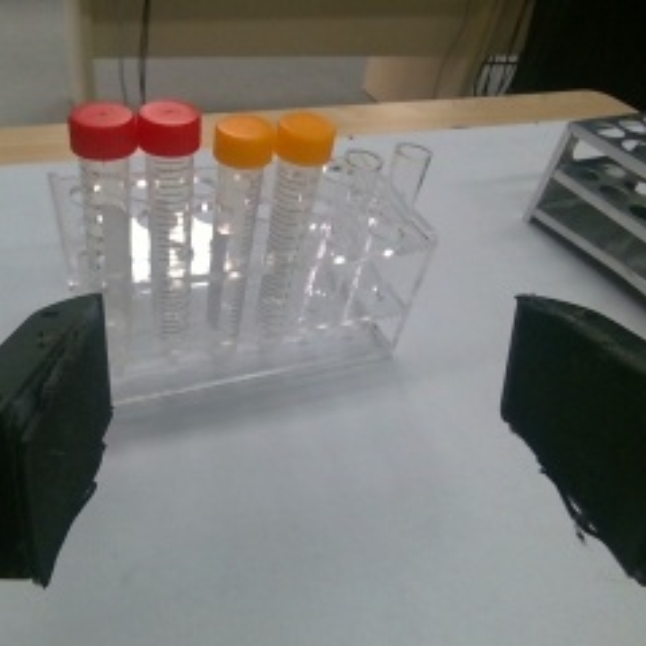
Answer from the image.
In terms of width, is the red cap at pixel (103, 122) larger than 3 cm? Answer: No
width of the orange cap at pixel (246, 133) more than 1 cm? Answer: Yes
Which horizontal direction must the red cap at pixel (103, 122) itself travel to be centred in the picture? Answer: right
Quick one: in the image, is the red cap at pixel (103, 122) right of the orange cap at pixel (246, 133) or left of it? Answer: left
